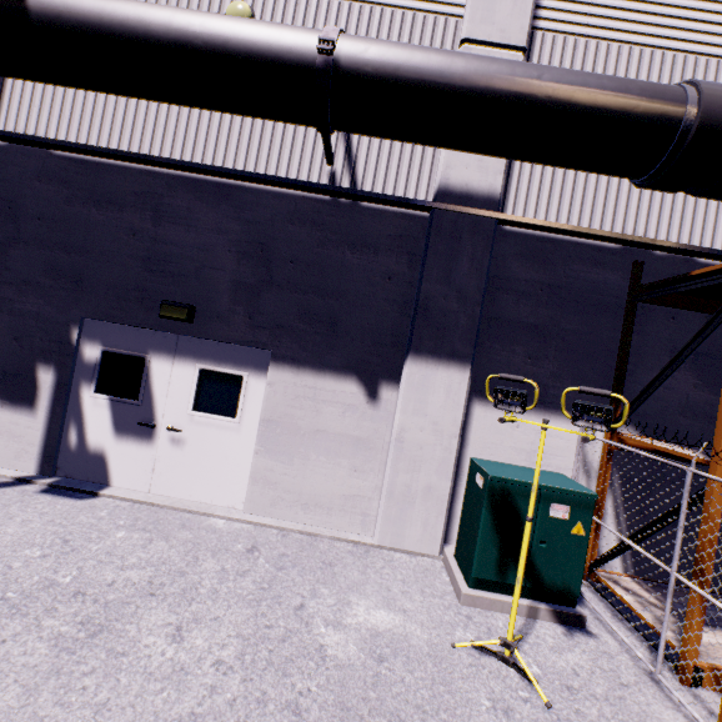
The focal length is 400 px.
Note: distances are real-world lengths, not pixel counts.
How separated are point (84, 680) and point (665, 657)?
5533 mm

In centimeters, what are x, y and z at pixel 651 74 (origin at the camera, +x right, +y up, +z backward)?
(442, 437, -601)

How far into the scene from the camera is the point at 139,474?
619 centimetres

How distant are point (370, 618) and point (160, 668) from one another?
79.1 inches

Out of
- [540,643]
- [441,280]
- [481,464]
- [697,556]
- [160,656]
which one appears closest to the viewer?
[160,656]

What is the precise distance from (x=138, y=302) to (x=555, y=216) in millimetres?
6506

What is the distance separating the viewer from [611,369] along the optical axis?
6.05 meters

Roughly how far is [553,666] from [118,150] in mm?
8450

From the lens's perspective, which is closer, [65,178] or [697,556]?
[697,556]

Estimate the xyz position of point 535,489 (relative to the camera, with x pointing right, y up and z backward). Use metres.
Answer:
(1.70, -1.24, -3.96)

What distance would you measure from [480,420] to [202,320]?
176 inches

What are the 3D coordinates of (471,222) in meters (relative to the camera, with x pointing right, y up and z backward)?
(1.62, 2.04, -5.83)

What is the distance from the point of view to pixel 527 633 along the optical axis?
452 centimetres

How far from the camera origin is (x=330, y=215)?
238 inches

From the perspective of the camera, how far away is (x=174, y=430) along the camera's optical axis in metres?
6.10

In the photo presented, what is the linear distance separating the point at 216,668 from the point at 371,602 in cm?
182

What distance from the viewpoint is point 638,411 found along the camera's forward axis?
6050 millimetres

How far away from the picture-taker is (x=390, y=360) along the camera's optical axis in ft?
19.9

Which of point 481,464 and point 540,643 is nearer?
point 540,643

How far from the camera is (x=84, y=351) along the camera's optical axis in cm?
618

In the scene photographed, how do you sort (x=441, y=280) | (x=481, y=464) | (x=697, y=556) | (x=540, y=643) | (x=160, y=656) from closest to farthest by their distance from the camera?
(x=160, y=656) → (x=697, y=556) → (x=540, y=643) → (x=481, y=464) → (x=441, y=280)

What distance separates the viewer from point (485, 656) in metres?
4.03

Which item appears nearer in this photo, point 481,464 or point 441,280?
point 481,464
